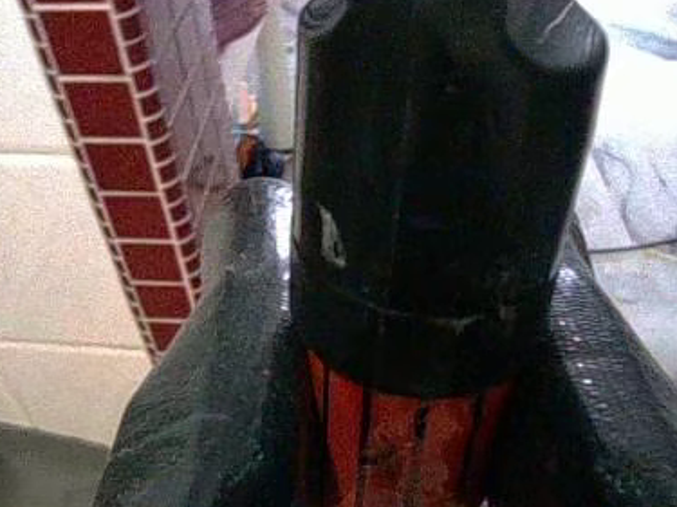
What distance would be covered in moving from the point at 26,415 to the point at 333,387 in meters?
0.851

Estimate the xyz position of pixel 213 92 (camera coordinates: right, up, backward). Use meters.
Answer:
(-0.106, 0.136, -0.608)

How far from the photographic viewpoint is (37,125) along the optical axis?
0.502 meters

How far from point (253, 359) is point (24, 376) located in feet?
2.534

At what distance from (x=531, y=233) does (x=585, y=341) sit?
1.4cm

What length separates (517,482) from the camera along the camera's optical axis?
0.069 m

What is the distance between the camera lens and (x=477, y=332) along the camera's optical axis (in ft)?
0.200

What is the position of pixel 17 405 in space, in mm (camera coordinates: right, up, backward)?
(-350, -163, -808)

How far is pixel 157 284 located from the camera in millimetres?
600

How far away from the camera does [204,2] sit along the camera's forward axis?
0.574 metres

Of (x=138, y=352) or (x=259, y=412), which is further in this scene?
(x=138, y=352)

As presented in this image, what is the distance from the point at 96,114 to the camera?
0.479 metres

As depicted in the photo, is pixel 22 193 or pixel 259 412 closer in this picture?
pixel 259 412

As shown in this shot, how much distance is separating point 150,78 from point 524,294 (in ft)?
1.438

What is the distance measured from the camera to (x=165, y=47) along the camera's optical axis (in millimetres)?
481

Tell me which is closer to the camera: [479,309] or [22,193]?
[479,309]

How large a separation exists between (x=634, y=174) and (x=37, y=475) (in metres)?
0.976

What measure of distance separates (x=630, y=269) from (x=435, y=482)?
1076mm

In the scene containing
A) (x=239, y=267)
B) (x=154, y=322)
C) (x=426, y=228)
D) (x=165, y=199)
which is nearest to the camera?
(x=426, y=228)

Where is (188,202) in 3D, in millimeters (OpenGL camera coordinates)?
(-113, 39, -547)

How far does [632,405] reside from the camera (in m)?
0.060

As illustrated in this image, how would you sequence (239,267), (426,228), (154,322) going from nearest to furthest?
1. (426,228)
2. (239,267)
3. (154,322)

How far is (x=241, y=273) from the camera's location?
74 millimetres
